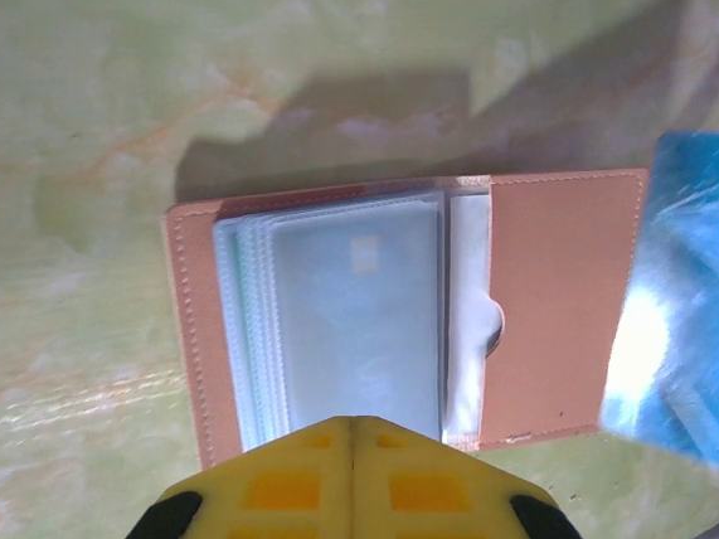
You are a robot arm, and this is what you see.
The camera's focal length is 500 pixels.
Find the depth of the surface at (564,86). Reply in plain English. -> The depth is 17.8 cm.
The surface at (61,447) and the surface at (426,495): which of them is farther from the lens? Reply in plain English. -> The surface at (61,447) is farther.
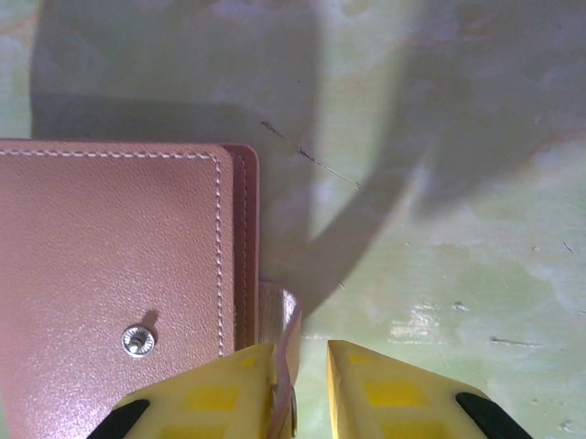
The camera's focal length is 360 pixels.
Find the depth of the strap seen at (285,339). Reply in plain English. -> The depth is 10.3 cm.
